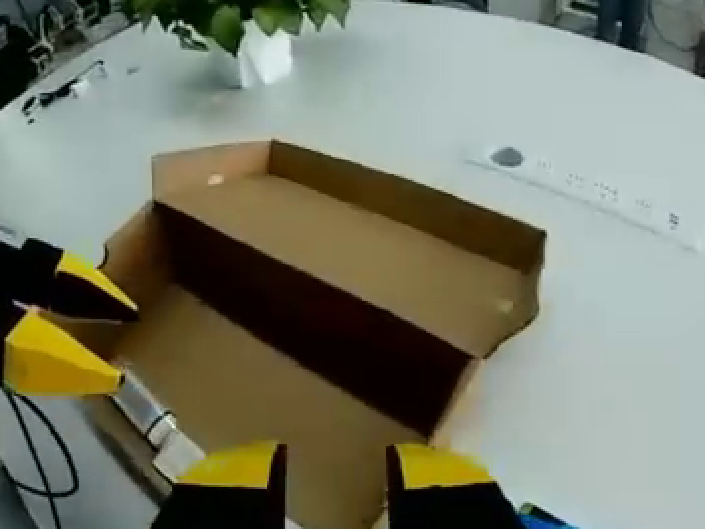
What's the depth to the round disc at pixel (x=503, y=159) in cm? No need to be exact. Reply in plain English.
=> Roughly 45 centimeters from the viewpoint.
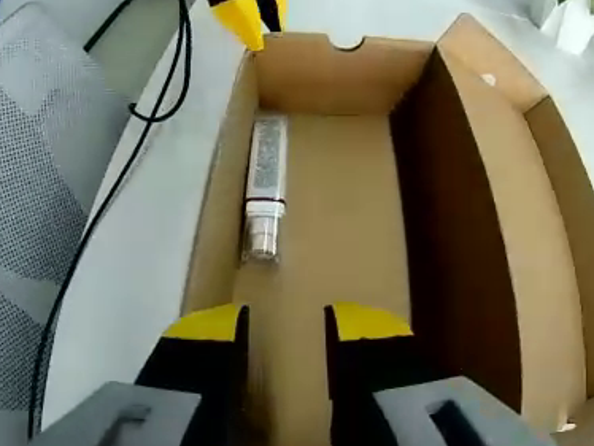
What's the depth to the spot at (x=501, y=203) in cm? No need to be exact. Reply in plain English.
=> Roughly 16 centimeters from the viewpoint.
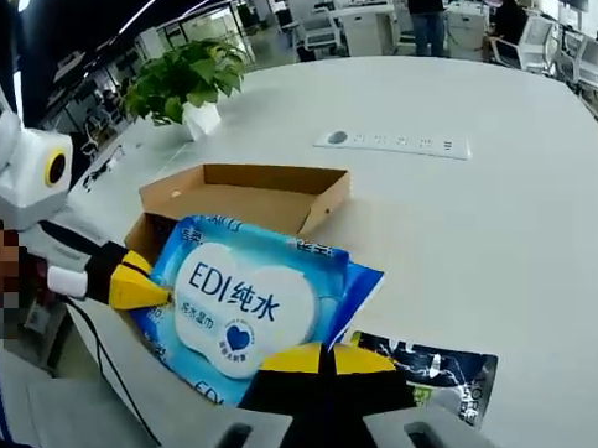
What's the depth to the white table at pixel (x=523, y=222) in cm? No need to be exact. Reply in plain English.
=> Roughly 26 centimeters from the viewpoint.
